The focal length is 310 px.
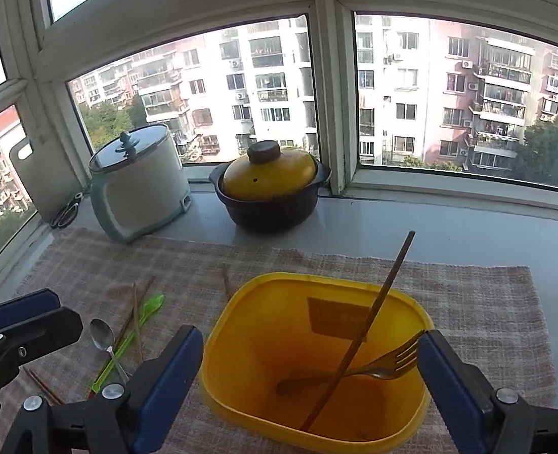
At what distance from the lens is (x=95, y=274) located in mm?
478

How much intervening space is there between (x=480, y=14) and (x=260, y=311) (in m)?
0.471

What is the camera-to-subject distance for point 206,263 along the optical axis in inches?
17.95

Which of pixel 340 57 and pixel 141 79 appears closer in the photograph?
pixel 340 57

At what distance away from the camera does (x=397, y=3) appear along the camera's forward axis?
0.328 m

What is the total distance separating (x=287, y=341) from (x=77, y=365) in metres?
0.315

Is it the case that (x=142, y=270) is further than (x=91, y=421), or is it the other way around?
(x=142, y=270)

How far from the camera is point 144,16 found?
40.9cm

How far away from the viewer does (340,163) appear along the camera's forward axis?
1.692ft

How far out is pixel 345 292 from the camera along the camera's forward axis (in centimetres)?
21.9

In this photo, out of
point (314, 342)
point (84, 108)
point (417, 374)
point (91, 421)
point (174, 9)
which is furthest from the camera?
point (84, 108)

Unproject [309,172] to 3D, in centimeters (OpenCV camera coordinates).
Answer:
(4.5, -8.2, 45.8)

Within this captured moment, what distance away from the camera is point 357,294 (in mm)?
216

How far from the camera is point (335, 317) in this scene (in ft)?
0.790

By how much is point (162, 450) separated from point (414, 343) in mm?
274

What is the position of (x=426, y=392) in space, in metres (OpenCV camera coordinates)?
(0.080, 0.091, 0.140)

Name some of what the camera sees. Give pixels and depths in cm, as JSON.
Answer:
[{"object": "fork", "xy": [385, 364], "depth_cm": 20.6}, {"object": "yellow tub", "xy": [254, 378], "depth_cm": 25.0}]

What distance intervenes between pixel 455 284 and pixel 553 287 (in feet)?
0.537
